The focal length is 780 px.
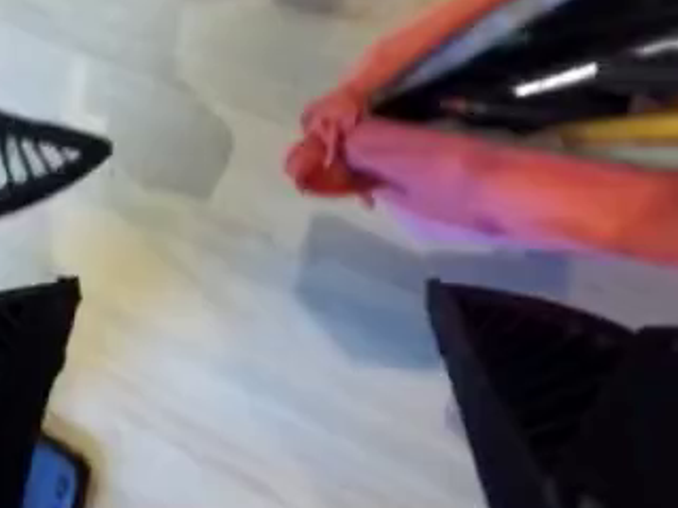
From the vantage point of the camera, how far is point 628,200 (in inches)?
7.58

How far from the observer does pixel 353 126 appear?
0.211m

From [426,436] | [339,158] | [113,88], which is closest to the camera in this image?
[339,158]

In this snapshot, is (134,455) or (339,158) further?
(134,455)

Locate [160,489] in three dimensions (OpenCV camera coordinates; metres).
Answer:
(-0.088, 0.116, 0.377)

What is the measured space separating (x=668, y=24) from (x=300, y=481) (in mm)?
228

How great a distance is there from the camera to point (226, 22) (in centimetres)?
32.1

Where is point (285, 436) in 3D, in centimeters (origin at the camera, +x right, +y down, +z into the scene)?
(-2.4, 8.0, 34.3)

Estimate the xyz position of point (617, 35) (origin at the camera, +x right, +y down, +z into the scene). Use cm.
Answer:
(7.9, -6.3, 23.3)

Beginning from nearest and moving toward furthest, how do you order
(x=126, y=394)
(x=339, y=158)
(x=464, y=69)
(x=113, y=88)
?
1. (x=339, y=158)
2. (x=464, y=69)
3. (x=113, y=88)
4. (x=126, y=394)

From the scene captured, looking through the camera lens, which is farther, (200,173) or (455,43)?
(200,173)

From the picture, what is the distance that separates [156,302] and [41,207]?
8.1 cm

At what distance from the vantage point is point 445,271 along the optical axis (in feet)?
0.991

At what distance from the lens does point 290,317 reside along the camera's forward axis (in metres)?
0.332

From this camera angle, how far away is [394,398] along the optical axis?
32.0cm

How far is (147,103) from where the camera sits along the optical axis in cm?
34.3

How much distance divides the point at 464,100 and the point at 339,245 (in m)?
0.094

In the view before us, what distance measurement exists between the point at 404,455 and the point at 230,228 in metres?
0.119

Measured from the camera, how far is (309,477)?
1.122 ft

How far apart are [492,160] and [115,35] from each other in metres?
0.214

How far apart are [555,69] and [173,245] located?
7.36 inches

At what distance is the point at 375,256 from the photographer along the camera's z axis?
313 millimetres

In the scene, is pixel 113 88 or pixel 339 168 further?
pixel 113 88
